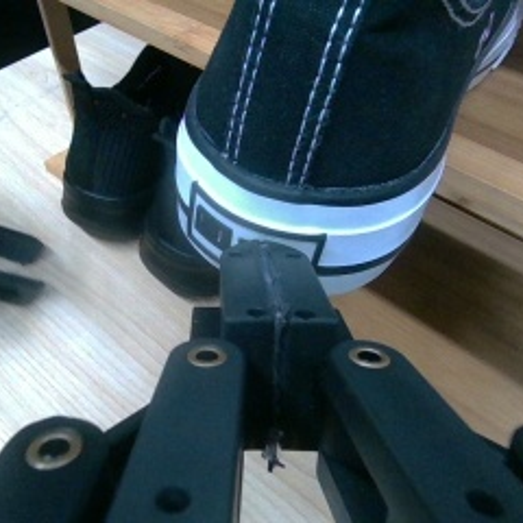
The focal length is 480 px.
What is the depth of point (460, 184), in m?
0.17
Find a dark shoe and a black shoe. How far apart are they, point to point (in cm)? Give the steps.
Dark shoe: at (116, 151), depth: about 32.9 cm
Black shoe: at (177, 264), depth: about 32.7 cm
Difference across the image: about 9.0 cm
Depth difference = 32.9 - 32.7 = 0.2 cm
Distance = sqrt(difference across the image^2 + depth difference^2) = sqrt(9.0^2 + 0.2^2) = 9.0 cm
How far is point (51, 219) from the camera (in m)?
0.41
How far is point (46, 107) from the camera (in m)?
0.51
